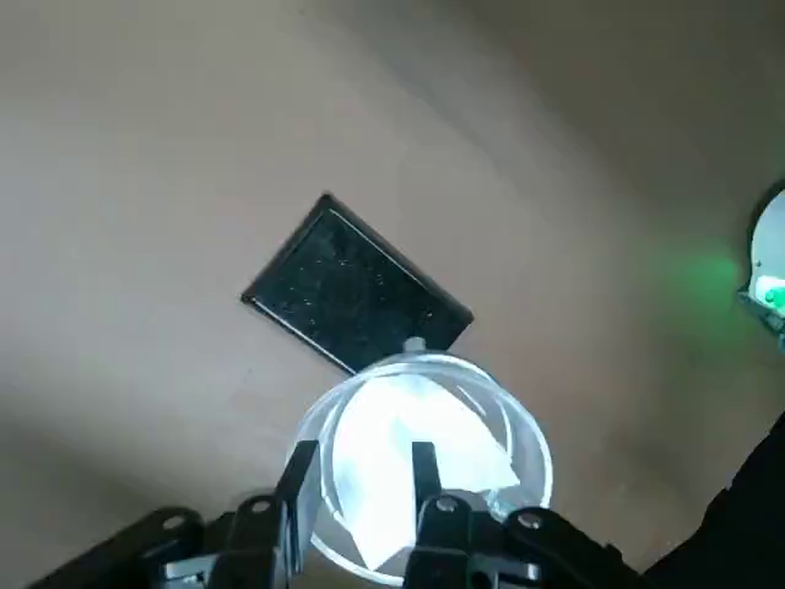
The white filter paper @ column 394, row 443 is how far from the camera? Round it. 7 inches
